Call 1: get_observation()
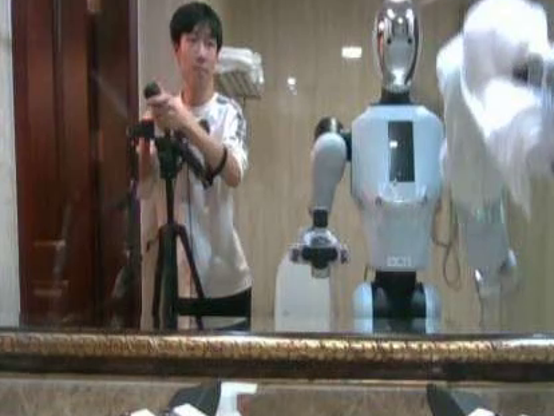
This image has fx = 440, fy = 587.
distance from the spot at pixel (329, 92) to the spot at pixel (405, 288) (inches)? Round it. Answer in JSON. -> {"estimate_in": 69}
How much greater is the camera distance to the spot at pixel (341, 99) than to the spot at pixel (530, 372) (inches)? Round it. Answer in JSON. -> {"estimate_in": 87}
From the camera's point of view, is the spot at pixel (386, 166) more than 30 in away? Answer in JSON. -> {"estimate": true}
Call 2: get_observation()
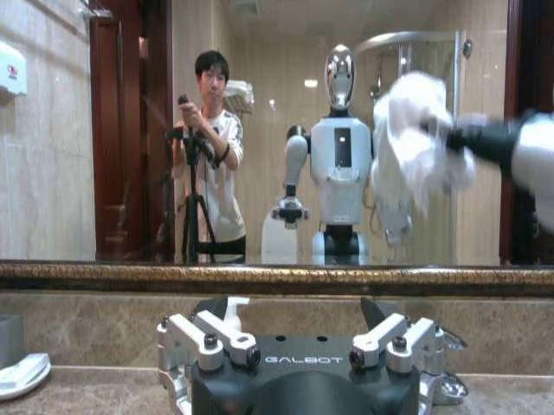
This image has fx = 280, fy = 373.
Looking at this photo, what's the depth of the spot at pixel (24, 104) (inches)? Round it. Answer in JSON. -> {"estimate_in": 35}
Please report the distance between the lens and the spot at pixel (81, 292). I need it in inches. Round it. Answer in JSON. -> {"estimate_in": 24}
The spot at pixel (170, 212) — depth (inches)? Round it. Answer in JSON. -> {"estimate_in": 63}
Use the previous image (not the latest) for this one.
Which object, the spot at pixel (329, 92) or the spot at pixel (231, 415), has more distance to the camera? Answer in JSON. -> {"estimate": "spot at pixel (329, 92)"}
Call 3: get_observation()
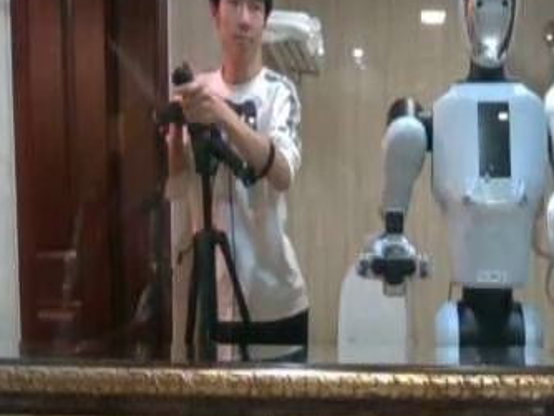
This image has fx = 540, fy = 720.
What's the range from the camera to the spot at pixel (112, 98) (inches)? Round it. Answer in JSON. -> {"estimate_in": 79}
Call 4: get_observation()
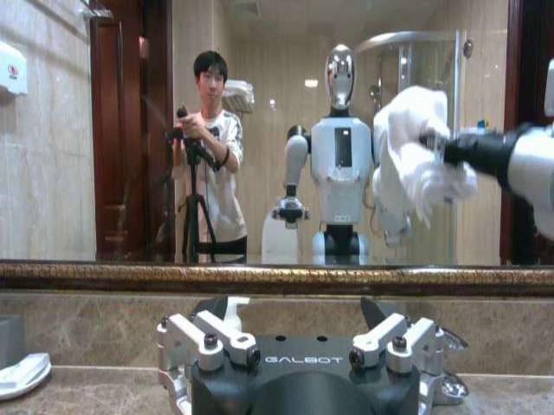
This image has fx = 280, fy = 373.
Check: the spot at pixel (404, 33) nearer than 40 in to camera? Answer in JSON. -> {"estimate": false}
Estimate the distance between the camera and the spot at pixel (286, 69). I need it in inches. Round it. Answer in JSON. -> {"estimate_in": 109}
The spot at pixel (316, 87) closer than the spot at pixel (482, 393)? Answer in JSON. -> {"estimate": false}
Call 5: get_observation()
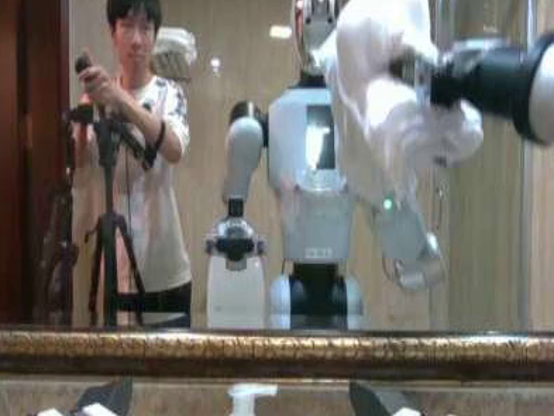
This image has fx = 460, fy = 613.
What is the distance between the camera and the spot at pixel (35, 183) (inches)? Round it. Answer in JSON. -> {"estimate_in": 69}
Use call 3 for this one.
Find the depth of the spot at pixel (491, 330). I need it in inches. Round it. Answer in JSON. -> {"estimate_in": 43}
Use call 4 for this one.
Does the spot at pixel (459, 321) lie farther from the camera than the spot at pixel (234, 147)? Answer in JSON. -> {"estimate": false}
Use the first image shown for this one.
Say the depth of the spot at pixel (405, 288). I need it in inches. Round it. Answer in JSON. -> {"estimate_in": 45}
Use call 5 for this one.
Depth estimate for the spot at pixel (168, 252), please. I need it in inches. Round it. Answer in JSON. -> {"estimate_in": 59}
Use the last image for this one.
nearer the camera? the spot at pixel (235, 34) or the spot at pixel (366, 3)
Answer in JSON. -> {"estimate": "spot at pixel (366, 3)"}
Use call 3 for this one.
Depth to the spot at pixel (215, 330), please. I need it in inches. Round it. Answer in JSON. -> {"estimate_in": 62}
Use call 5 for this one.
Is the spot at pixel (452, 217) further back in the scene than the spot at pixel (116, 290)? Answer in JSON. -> {"estimate": true}
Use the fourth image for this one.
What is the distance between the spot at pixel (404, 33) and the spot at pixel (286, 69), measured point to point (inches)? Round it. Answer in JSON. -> {"estimate_in": 44}
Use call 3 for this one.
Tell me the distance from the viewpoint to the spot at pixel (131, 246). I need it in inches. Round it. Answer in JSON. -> {"estimate_in": 78}
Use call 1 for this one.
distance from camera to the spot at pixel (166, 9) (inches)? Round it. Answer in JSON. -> {"estimate_in": 80}
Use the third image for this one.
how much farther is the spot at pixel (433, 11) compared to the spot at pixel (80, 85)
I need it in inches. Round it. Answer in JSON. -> {"estimate_in": 27}
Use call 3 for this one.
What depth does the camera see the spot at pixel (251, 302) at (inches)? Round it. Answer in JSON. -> {"estimate_in": 62}
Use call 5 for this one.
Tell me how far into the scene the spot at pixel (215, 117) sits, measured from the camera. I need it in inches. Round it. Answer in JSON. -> {"estimate_in": 108}
